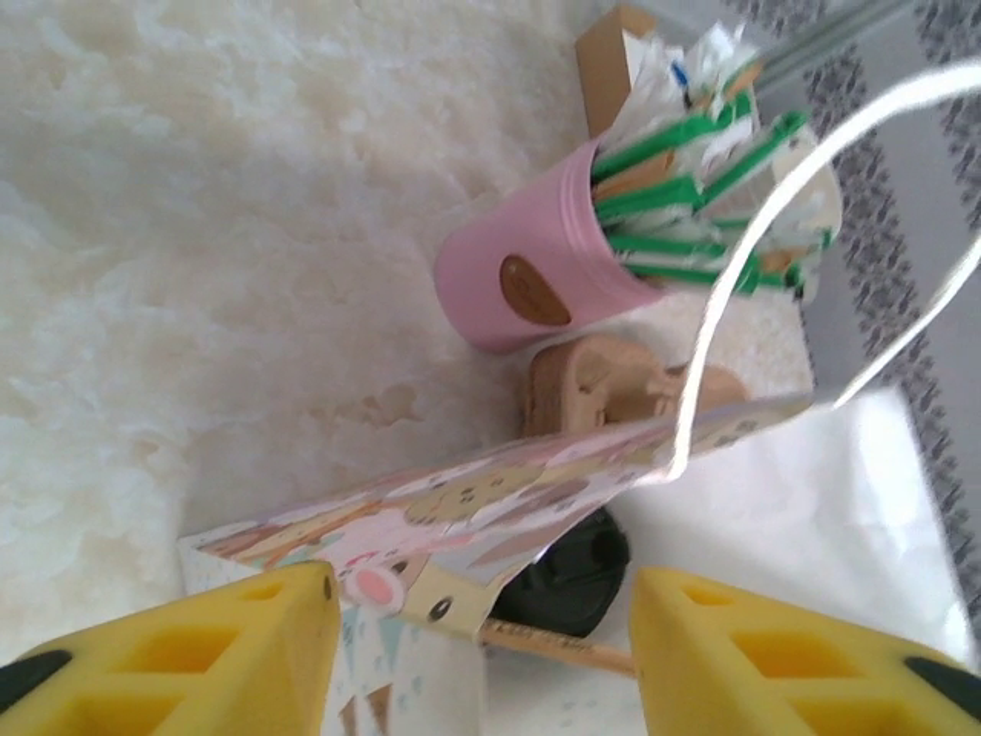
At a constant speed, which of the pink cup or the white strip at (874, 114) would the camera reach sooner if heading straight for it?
The white strip.

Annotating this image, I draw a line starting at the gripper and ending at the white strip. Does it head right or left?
Right.

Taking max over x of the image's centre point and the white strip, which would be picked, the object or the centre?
The object.

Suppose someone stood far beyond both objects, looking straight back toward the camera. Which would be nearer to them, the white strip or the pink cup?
The pink cup.

